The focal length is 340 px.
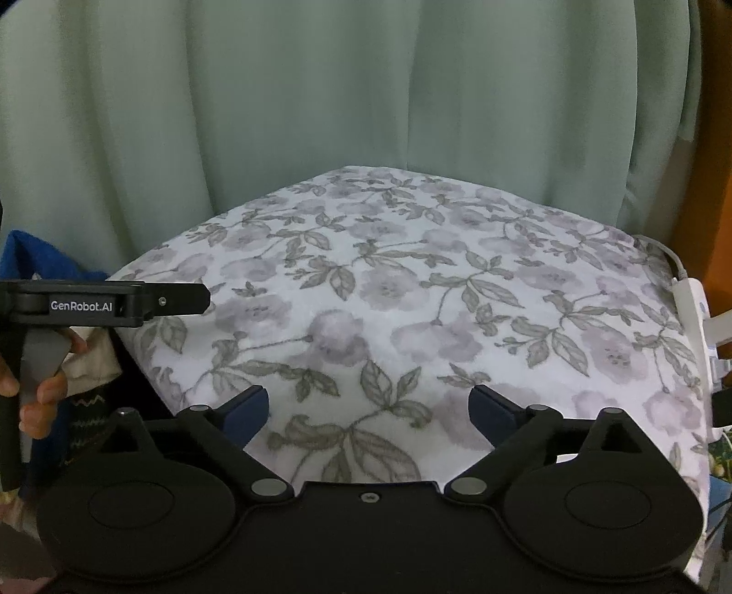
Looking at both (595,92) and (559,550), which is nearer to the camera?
(559,550)

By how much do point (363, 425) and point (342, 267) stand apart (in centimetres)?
18.7

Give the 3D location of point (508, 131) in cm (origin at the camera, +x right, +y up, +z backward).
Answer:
(22.0, 28.7, -46.5)

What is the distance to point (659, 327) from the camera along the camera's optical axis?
10.41 inches

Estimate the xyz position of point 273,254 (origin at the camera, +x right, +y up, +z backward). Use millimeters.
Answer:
(-112, 62, -372)

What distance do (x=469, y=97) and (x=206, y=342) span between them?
523mm

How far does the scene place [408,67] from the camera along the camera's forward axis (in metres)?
0.49

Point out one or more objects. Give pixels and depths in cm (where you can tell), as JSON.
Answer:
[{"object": "blue fabric", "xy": [27, 257]}, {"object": "dark zigzag knit", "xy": [86, 411], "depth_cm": 30.1}]

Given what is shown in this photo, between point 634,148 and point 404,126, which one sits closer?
point 634,148

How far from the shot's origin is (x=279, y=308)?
0.953 ft

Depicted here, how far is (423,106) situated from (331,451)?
0.57m

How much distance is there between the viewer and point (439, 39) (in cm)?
43.2

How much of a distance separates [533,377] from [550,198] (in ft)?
1.28

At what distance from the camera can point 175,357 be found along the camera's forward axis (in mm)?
245

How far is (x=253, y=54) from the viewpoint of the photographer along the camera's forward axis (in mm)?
441

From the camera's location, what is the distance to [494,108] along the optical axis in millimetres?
454

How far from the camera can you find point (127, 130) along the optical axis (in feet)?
1.23

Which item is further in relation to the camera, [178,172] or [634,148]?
[178,172]
